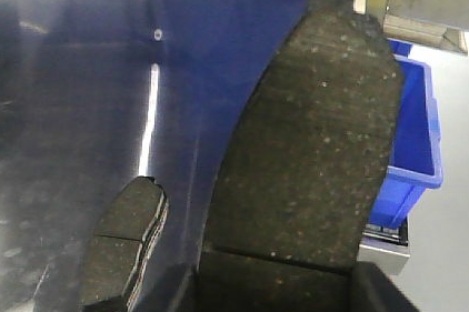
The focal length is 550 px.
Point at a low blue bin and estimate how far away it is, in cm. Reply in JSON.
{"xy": [417, 120], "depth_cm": 118.1}
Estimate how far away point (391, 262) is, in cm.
120.1
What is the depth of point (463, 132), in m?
1.72
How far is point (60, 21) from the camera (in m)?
0.53
